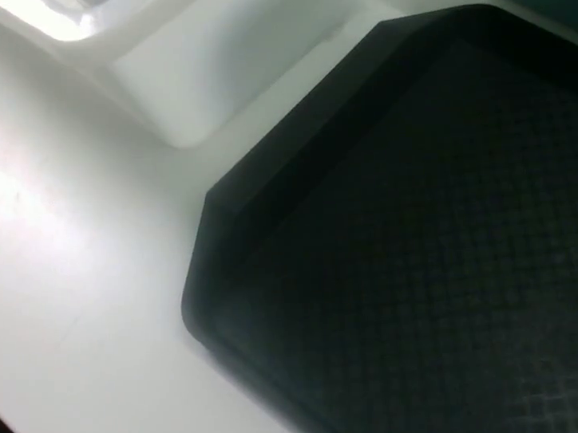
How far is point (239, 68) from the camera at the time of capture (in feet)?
1.576

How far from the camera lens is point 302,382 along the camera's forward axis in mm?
405

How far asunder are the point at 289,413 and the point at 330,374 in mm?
31

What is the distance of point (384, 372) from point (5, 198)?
0.287 metres

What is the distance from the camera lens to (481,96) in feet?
1.567

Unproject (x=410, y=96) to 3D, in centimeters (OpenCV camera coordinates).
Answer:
(8.3, -8.3, 49.0)

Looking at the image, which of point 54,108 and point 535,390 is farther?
point 54,108

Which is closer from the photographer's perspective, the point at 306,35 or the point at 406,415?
the point at 406,415

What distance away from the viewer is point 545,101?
46.5 centimetres

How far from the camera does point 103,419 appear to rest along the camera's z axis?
0.424 metres

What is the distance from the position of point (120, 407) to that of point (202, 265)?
9.1 cm

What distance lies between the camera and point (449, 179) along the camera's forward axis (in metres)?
0.451

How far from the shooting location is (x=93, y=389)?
43.4cm

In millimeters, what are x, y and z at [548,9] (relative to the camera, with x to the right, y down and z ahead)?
(180, -145, 490)

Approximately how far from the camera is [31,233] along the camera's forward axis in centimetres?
50.1

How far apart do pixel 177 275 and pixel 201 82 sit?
12.1 cm

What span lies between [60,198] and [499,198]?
0.289 meters

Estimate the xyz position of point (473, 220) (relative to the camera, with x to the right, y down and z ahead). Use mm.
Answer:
(112, 2, 432)

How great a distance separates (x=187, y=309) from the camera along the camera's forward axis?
435mm
